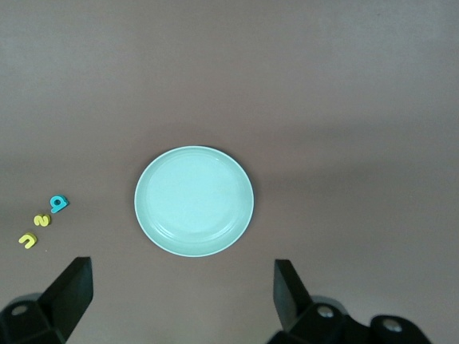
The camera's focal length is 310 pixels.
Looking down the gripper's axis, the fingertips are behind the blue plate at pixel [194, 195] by 36.4cm.
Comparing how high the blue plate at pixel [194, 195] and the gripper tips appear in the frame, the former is higher.
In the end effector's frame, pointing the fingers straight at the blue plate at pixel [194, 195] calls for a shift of 0.6cm left and 5.5cm down.
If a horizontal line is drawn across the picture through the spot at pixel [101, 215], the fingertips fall below it.
